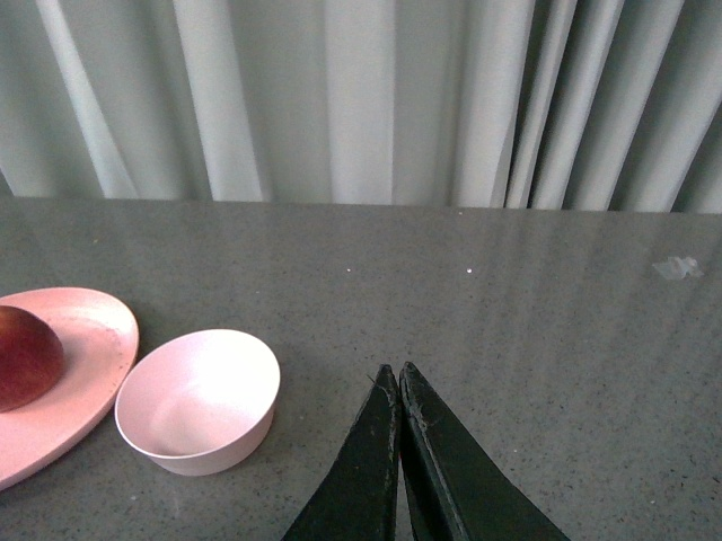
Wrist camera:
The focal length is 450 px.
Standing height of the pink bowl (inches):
1.6
